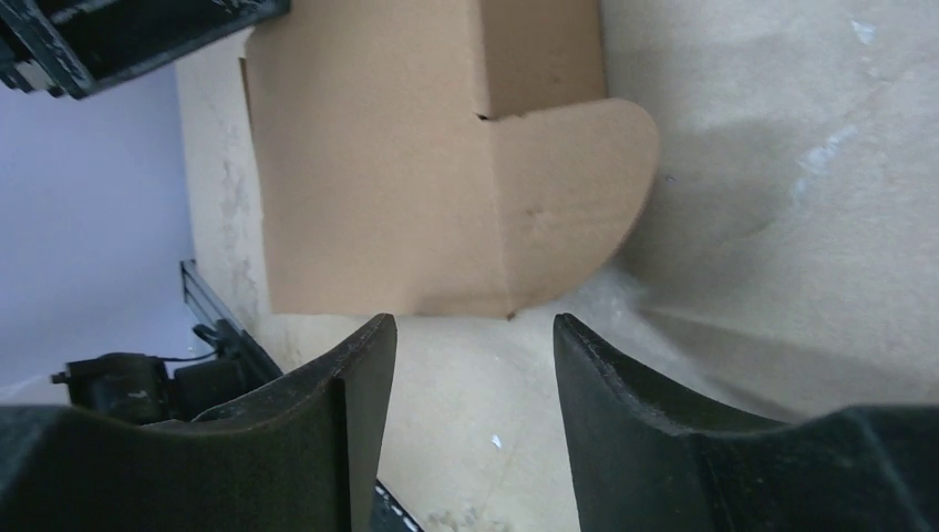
Distance from the end of the fingers to the cardboard located at x=457, y=165, please.
Something like 48 mm.

